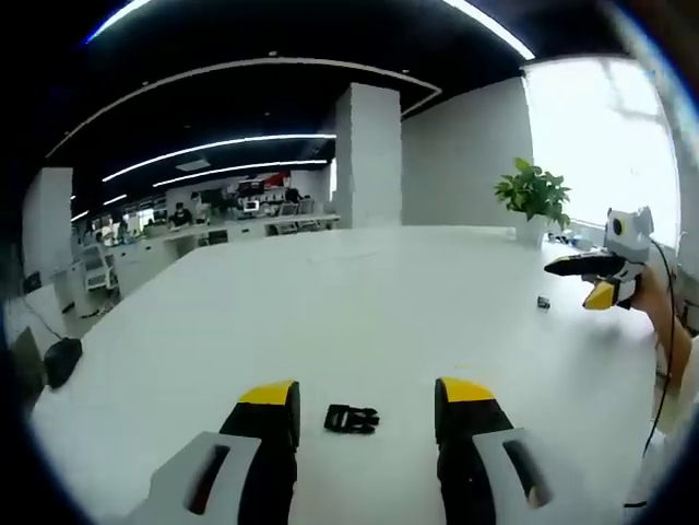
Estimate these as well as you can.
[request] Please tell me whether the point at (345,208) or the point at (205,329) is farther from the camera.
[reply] Of the point at (345,208) and the point at (205,329), the one sitting further away is the point at (345,208).
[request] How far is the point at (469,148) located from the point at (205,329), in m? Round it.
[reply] The distance separating the point at (469,148) and the point at (205,329) is roughly 3.3 m.
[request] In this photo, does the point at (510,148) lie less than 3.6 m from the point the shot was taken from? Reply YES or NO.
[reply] YES
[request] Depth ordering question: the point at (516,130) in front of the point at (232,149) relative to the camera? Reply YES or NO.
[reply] YES
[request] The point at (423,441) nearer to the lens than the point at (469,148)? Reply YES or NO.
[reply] YES
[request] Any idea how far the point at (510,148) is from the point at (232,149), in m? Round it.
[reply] The straight-line distance between the point at (510,148) and the point at (232,149) is 5.2 m.
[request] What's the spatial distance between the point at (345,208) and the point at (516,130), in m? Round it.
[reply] Measured in 3D, the distance from the point at (345,208) to the point at (516,130) is 2.7 m.
